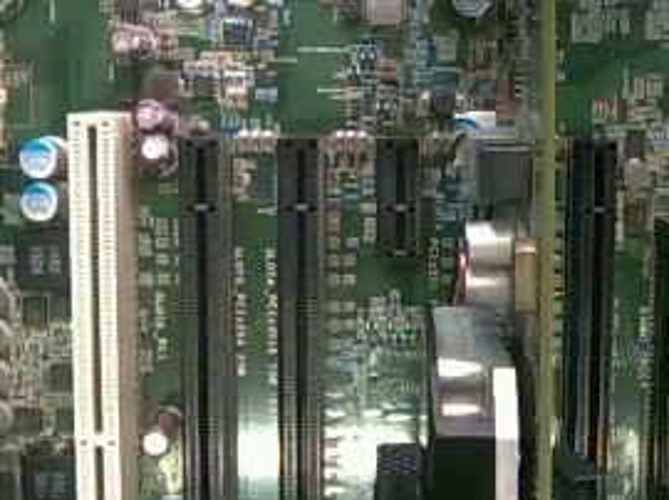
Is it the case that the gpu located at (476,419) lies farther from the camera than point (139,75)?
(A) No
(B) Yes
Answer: A
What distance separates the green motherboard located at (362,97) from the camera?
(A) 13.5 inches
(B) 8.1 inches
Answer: B
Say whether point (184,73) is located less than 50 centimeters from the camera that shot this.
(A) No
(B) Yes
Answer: B
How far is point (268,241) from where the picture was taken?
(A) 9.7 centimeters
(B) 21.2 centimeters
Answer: B
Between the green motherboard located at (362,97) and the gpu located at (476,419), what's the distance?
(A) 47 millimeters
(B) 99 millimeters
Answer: B
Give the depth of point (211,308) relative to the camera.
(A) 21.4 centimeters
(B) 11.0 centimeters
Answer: A
